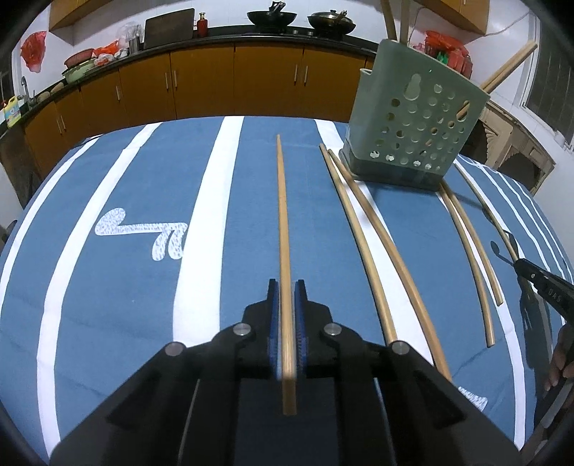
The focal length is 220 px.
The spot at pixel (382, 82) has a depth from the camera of 13.4 centimeters.
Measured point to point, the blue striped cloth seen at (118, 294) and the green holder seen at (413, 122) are 27.6 centimeters apart.
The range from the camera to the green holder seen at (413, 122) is 16.0 centimeters.
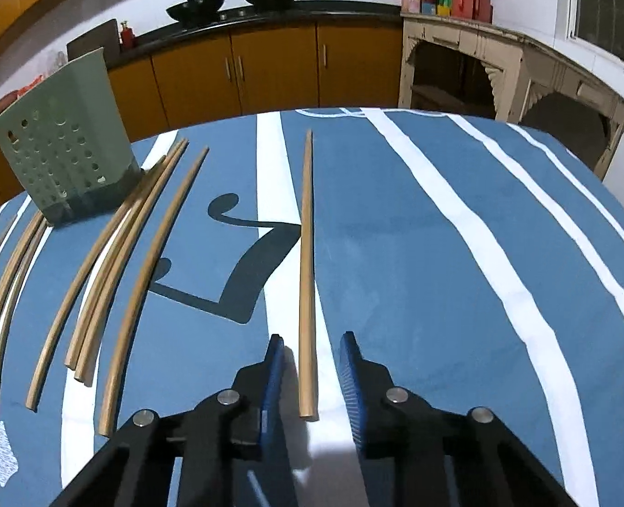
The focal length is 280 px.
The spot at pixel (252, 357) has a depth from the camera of 12.7 centimeters.
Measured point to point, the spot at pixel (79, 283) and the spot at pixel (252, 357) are 14.9 centimeters apart.
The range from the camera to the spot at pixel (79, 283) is 15.6 centimeters.
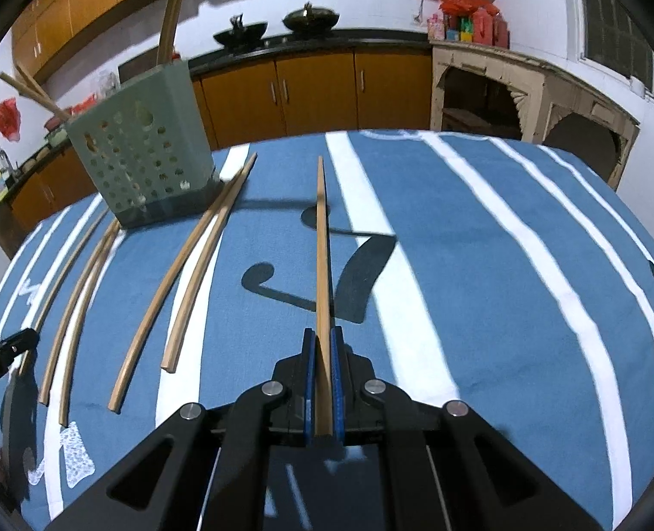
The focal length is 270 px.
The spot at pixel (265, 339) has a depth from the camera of 14.2 centimeters.
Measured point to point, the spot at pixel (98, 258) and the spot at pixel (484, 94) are 174.4 centimeters apart.
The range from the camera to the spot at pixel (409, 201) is 22.0 centimeters.
